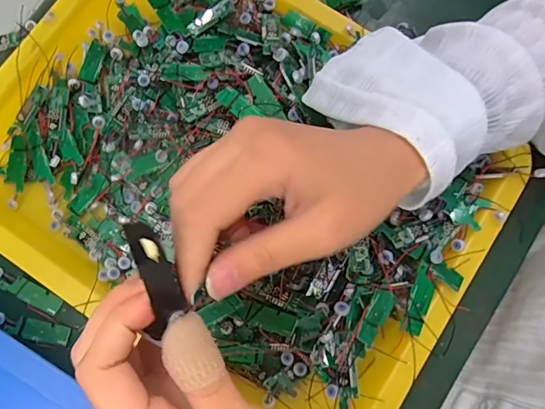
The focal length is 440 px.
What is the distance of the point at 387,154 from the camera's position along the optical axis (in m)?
0.208

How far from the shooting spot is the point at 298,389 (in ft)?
0.957

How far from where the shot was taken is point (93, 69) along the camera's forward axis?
30.2cm

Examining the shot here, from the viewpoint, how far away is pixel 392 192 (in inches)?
7.97

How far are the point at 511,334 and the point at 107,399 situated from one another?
0.247m

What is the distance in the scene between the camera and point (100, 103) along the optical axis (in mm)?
301

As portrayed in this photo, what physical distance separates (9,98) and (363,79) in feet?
0.761

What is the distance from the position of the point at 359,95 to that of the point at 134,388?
178 mm

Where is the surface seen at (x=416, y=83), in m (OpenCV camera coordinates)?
(0.071, -0.060, 0.230)

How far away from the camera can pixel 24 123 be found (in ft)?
0.948

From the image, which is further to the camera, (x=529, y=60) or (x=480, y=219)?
(x=480, y=219)

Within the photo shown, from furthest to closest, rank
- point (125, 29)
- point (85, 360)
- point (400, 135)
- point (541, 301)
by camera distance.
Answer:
point (125, 29) → point (541, 301) → point (400, 135) → point (85, 360)

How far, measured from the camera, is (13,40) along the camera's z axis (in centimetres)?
30.8

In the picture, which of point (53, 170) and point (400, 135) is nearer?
point (400, 135)

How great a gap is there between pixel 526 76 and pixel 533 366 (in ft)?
0.524

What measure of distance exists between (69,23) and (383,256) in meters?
0.263

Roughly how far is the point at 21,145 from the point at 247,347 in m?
0.206

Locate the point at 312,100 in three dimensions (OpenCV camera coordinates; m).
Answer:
(0.022, -0.059, 0.258)

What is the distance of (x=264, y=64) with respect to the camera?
0.302 m

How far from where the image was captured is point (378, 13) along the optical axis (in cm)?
35.8

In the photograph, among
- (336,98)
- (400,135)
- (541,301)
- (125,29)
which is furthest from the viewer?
(125,29)

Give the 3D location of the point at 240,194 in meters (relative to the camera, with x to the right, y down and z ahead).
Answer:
(-0.012, -0.004, 0.166)
